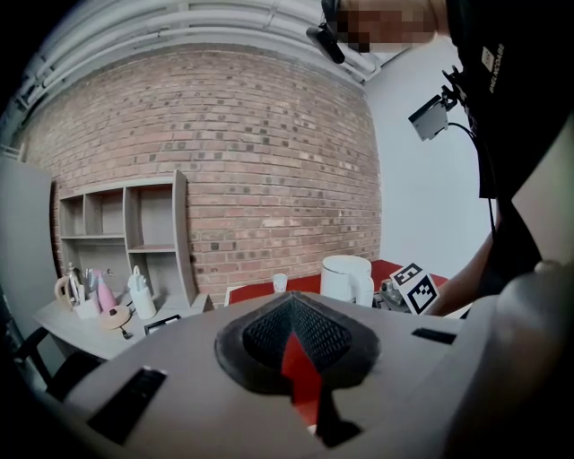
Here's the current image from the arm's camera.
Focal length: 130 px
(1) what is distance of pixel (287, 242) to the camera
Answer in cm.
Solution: 77.9 cm
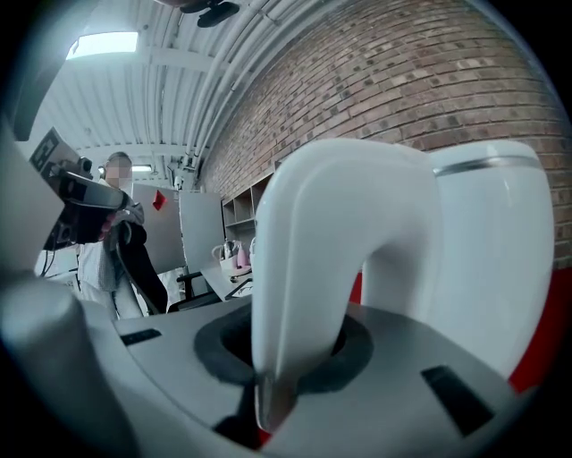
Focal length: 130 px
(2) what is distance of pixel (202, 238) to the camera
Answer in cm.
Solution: 139.4 cm
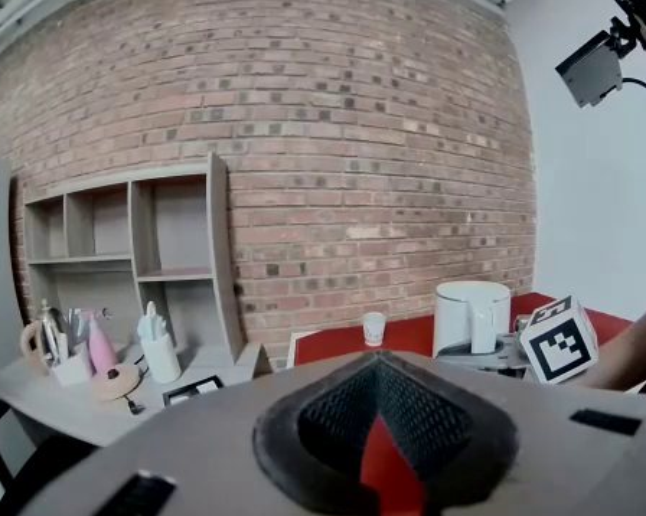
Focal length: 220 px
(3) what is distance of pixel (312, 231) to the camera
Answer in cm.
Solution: 72.8 cm
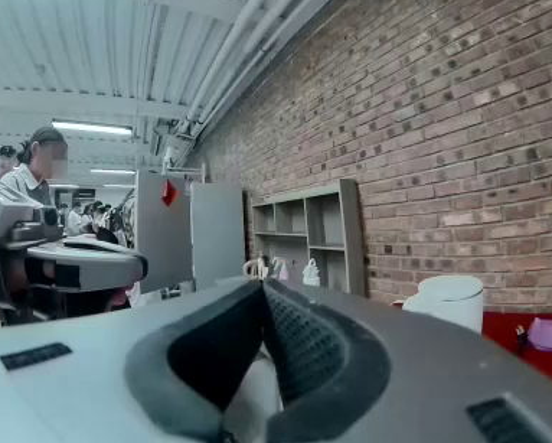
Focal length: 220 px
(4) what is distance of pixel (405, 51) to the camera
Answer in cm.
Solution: 71.8 cm
